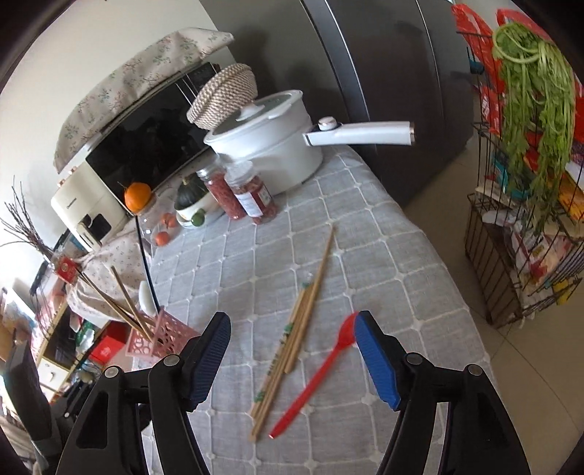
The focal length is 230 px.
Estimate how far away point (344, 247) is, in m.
0.336
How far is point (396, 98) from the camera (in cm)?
43.1
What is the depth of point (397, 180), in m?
0.605
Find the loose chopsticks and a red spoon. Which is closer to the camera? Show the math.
Loose chopsticks: at (292, 351), depth ≈ 26.5 cm
Red spoon: at (318, 373), depth ≈ 23.5 cm
Depths: 23.5 < 26.5
Answer: red spoon
